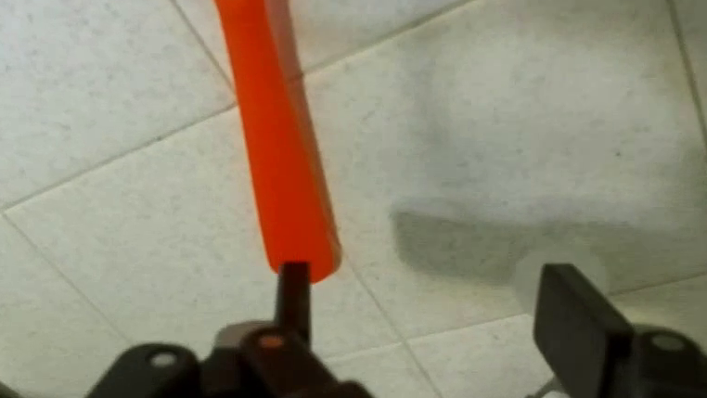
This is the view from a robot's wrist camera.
Of the spot at (x=504, y=81) and the spot at (x=323, y=247), nearest the camera position is the spot at (x=504, y=81).
The depth gap between the orange spoon near (x=270, y=118) and the farther spot at (x=443, y=298) is 4cm.
Along the camera's viewing axis, the spot at (x=13, y=232) is 24cm out.
Comparing the spot at (x=490, y=19) with the spot at (x=512, y=357), the nearer to the camera is the spot at (x=490, y=19).
The camera is separated from the spot at (x=245, y=60) by 18cm.
